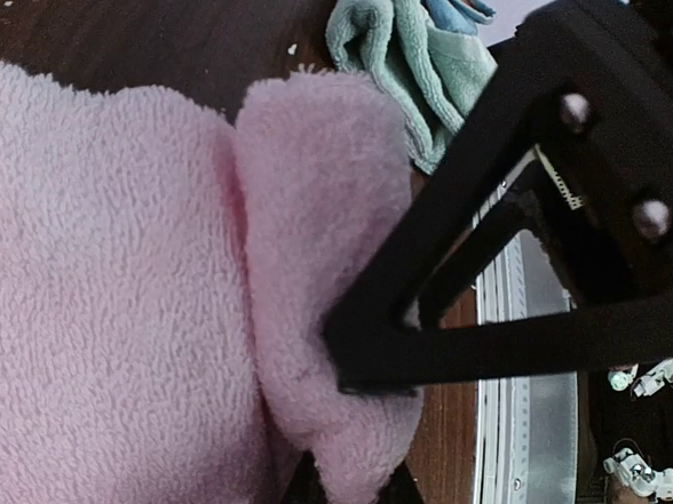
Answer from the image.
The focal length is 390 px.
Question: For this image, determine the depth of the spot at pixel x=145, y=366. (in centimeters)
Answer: About 6.3cm.

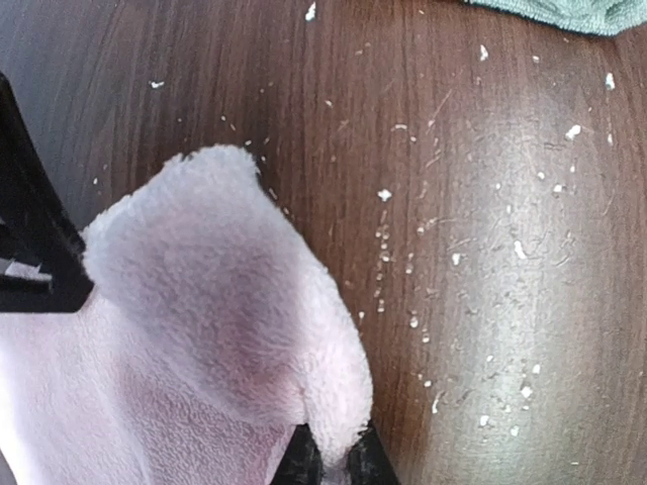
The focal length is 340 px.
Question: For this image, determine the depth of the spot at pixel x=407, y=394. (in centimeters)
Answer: About 10.1cm.

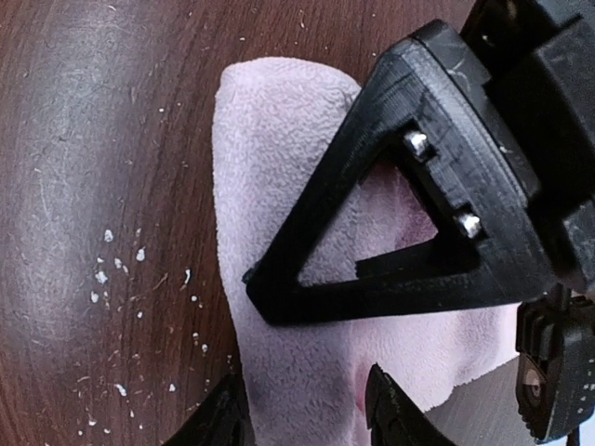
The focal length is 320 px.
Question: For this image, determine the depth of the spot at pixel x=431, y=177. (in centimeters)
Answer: About 6.3cm.

